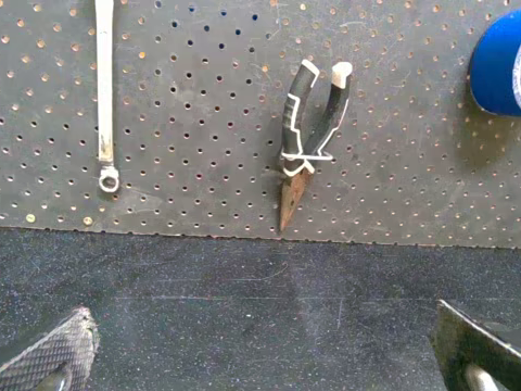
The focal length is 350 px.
To face the blue tape roll head-on, the hand should translate 19.5 cm right and 6.1 cm up.
The arm's lateral step to align the jaws with the pegboard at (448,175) is 18.7 cm right.
To be in line with the pliers, the fingertips should slide 2.9 cm right.
For the fingertips to be even with the pliers, the arm must advance 23.3 cm.
With the gripper as reference, the wrench sits to the left.
